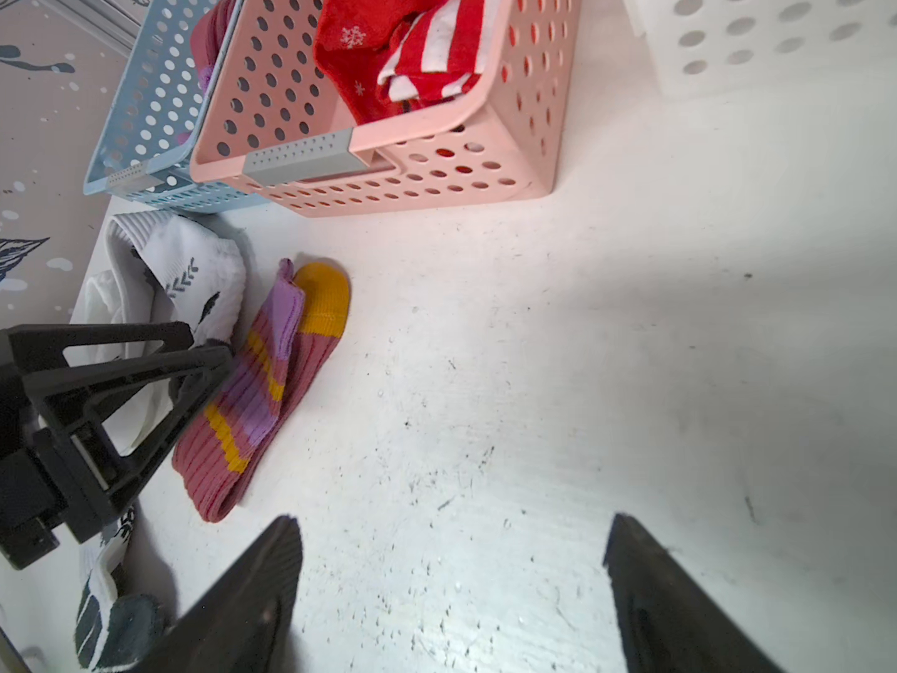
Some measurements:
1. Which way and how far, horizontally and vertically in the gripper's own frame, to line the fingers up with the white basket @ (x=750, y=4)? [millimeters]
right 96 mm, up 106 mm
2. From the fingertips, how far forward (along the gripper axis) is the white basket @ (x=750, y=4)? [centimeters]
roughly 10.0 cm
